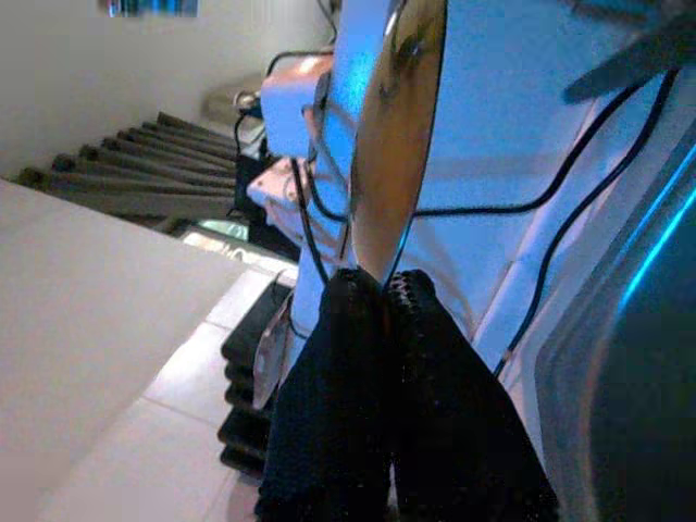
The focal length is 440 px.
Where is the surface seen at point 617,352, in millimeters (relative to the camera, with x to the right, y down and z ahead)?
(176, 63, 273)

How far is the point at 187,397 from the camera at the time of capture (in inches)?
42.37

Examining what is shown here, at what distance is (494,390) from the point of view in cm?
6.5

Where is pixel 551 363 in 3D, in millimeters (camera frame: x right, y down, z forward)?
(161, 84, 330)

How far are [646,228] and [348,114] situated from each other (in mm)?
219

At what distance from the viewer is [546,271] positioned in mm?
365

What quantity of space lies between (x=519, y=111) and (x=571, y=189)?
0.232ft

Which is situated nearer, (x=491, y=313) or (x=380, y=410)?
(x=380, y=410)

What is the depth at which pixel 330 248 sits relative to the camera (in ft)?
1.354

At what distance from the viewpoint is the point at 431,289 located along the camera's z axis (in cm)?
9.0

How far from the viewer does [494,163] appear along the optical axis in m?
0.347

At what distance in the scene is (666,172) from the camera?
0.832 ft

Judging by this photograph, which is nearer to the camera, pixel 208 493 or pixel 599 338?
pixel 599 338

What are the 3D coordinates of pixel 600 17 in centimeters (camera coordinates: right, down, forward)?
(16.0, -14.6, 26.5)

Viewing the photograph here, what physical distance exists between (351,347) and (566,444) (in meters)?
0.284

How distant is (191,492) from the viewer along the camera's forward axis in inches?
36.06

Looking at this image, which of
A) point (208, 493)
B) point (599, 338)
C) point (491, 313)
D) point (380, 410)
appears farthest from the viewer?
point (208, 493)

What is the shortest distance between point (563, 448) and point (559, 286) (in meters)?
0.126

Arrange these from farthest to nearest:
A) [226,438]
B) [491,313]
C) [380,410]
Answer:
1. [226,438]
2. [491,313]
3. [380,410]

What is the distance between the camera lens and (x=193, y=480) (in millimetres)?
934

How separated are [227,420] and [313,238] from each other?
546 mm

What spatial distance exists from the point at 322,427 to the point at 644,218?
0.284 meters

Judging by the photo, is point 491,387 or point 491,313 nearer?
point 491,387
